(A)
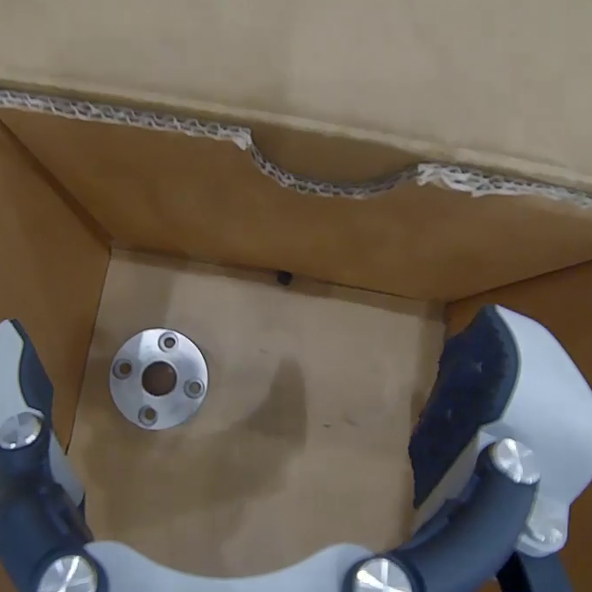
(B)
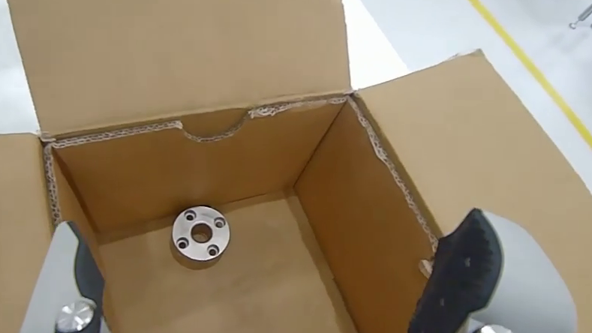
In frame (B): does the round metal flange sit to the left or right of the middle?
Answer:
left
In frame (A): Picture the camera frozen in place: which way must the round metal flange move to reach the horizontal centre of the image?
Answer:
right
